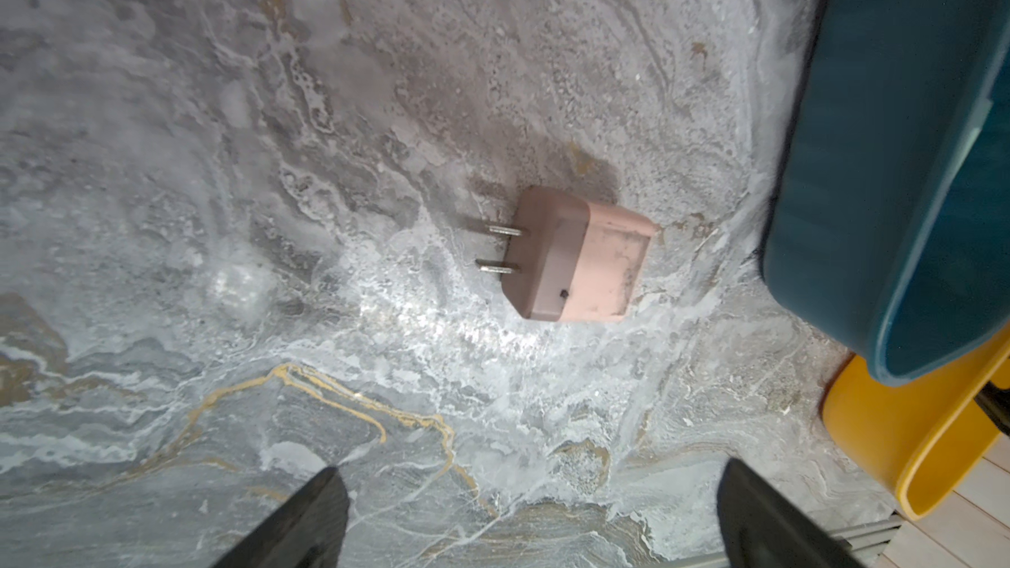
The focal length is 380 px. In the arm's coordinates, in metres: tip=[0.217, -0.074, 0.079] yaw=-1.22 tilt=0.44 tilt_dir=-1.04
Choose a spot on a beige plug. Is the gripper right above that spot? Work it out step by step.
Beige plug: pixel (568, 268)
Where the gripper would land: (463, 336)
Offset right in the image ≈ 0.030 m
Offset up in the image ≈ 0.033 m
Image right, in the arm's axes = (cos(yaw), sin(yaw)) = (cos(-1.22), sin(-1.22)) = (0.344, -0.939)
Image up, in the arm's axes = (-sin(yaw), cos(yaw)) = (0.939, 0.344)
Move = offset right × image right + offset up × image up = 0.030 × (0.344, -0.939) + 0.033 × (0.939, 0.344) = (0.041, -0.017) m
Target = tip + move = (0.217, -0.074) + (0.041, -0.017) = (0.258, -0.091) m
Distance to move = √(0.041² + (-0.017)²) = 0.044 m
Lined up (within 0.02 m)? 0.044 ≥ 0.02, so no
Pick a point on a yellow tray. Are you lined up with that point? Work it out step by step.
Yellow tray: pixel (915, 433)
Where the gripper would land: (463, 336)
Offset right in the image ≈ 0.272 m
Offset up in the image ≈ -0.106 m
Image right, in the arm's axes = (cos(yaw), sin(yaw)) = (cos(-1.22), sin(-1.22)) = (0.344, -0.939)
Image up, in the arm's axes = (-sin(yaw), cos(yaw)) = (0.939, 0.344)
Move = offset right × image right + offset up × image up = 0.272 × (0.344, -0.939) + (-0.106) × (0.939, 0.344) = (-0.006, -0.292) m
Target = tip + move = (0.217, -0.074) + (-0.006, -0.292) = (0.211, -0.366) m
Distance to move = √((-0.006)² + (-0.292)²) = 0.292 m
Lined up (within 0.02 m)? 0.292 ≥ 0.02, so no
